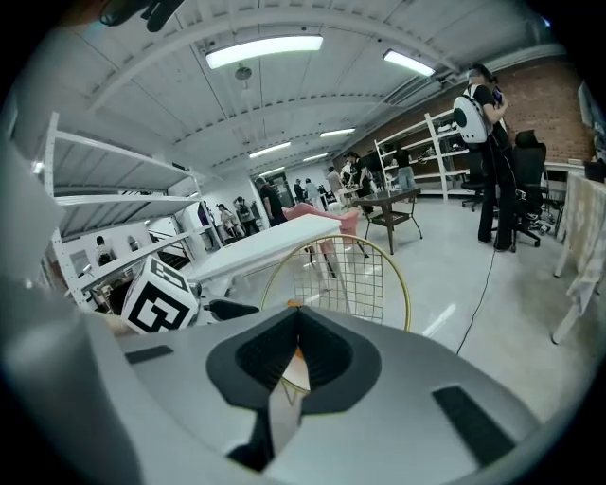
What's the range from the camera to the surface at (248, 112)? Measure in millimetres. 2029 millimetres, roughly.
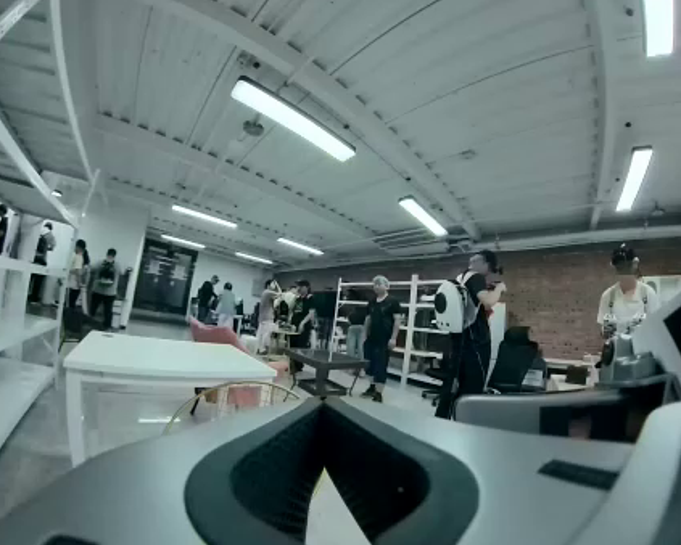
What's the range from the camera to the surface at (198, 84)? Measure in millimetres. 1704 millimetres, roughly.
